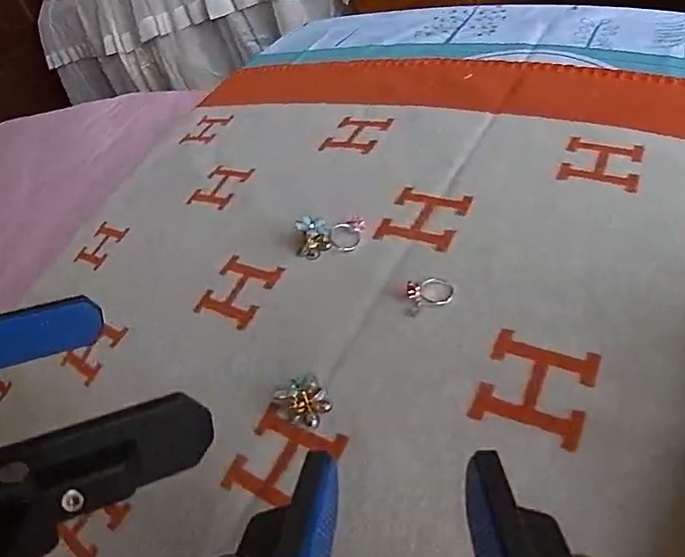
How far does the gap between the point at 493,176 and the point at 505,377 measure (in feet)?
0.439

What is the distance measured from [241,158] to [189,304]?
0.491 ft

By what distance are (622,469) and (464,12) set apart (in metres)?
0.478

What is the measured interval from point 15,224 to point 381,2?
97.7cm

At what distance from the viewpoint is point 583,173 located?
276 millimetres

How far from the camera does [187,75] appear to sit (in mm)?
1633

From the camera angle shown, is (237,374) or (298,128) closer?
(237,374)

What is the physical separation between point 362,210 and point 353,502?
6.83 inches

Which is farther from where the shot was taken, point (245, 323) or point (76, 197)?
point (76, 197)

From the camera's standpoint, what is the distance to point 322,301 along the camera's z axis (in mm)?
275

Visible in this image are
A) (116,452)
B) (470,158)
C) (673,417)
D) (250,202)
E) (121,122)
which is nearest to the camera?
(116,452)

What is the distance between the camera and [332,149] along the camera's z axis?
378mm

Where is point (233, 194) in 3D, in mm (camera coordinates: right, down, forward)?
(-78, -60, 381)

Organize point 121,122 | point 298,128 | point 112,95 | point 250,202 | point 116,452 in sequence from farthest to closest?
point 112,95
point 121,122
point 298,128
point 250,202
point 116,452

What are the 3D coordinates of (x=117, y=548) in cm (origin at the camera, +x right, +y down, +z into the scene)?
(-10.7, 12.1, 21.5)

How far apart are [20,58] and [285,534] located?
356.1 cm

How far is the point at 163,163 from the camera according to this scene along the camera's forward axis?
46.9 centimetres

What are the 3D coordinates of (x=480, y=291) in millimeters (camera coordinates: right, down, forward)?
(63, 6, 245)

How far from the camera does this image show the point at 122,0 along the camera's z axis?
1.577 metres

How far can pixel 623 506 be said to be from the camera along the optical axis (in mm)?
156

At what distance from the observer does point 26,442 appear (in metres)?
0.097

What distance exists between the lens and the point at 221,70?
1577mm

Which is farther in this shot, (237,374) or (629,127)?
(629,127)
